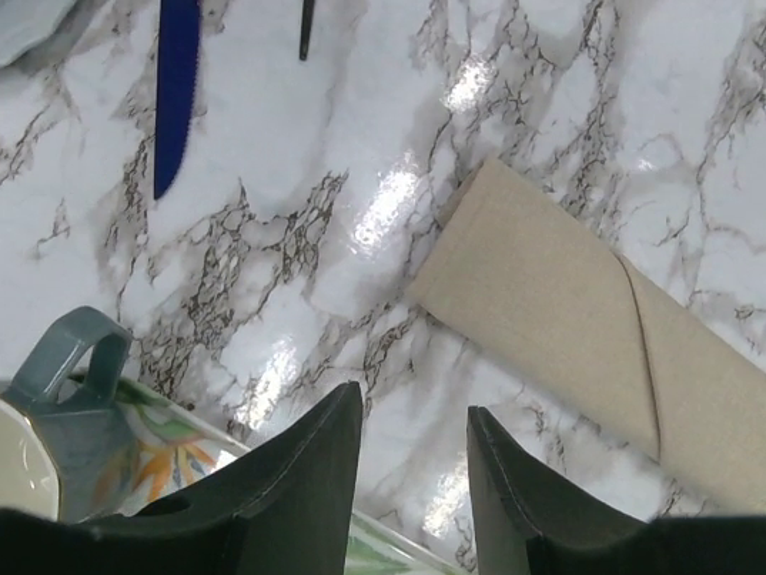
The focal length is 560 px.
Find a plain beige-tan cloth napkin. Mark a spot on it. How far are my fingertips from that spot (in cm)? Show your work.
Where the fingertips would meet: pixel (406, 419), depth ≈ 14.9 cm
Plain beige-tan cloth napkin: pixel (517, 277), depth ≈ 30.0 cm
Ahead = object depth - fingertip depth = 30.0 - 14.9 = 15.1 cm
Right of the fingertips ≈ 5.3 cm
Down from the fingertips ≈ -5.7 cm
Total distance = √(ahead² + right² + down²) = √(15.1² + 5.3² + (-5.7)²) = 17.0 cm
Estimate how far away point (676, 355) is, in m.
0.32
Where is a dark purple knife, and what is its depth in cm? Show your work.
Location: (171, 42)
Edges: (158, 98), (193, 100)
Span in pixels = √((193 - 158)² + (100 - 98)²) = 35 px
Physical span ≈ 1.8 cm
Distance = focal length × physical span / span in pixels = 560 × 1.8 / 35 = 28.8 cm
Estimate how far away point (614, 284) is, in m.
0.31
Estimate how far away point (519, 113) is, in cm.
32.8
